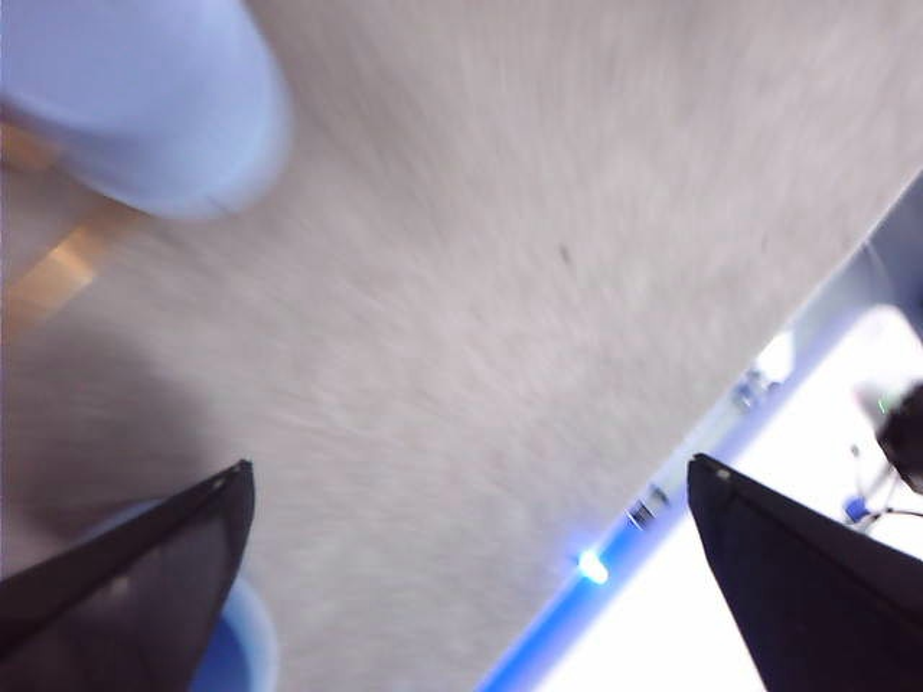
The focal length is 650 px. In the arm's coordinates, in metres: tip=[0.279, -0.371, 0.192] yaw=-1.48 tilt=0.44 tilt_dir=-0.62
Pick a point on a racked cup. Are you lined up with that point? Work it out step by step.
Racked cup: pixel (144, 100)
Spot straight below the gripper: (357, 390)
Offset right in the image: about -0.064 m
Offset up in the image: about 0.081 m
Image right, in the arm's axes = (cos(yaw), sin(yaw)) = (cos(-1.48), sin(-1.48)) = (0.091, -0.996)
Image up, in the arm's axes = (-sin(yaw), cos(yaw)) = (0.996, 0.091)
Move = offset right * image right + offset up * image up = -0.064 * (0.091, -0.996) + 0.081 * (0.996, 0.091) = (0.075, 0.071) m
Target = tip + move = (0.279, -0.371) + (0.075, 0.071) = (0.354, -0.300) m
Distance to move = sqrt(0.075^2 + 0.071^2) = 0.103 m
Lined up (within 0.02 m)? 0.103 >= 0.02, so no
